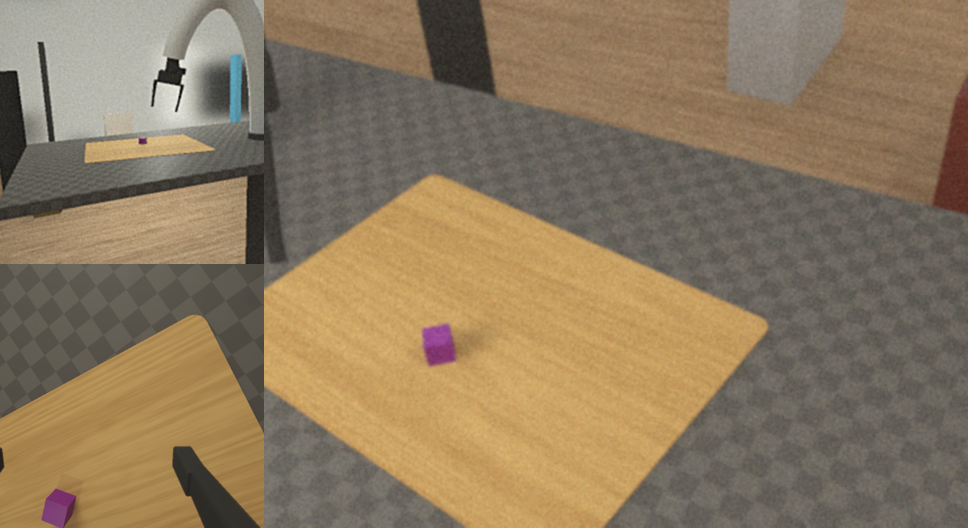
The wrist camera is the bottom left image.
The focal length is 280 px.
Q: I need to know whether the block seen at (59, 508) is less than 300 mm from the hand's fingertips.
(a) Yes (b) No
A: a
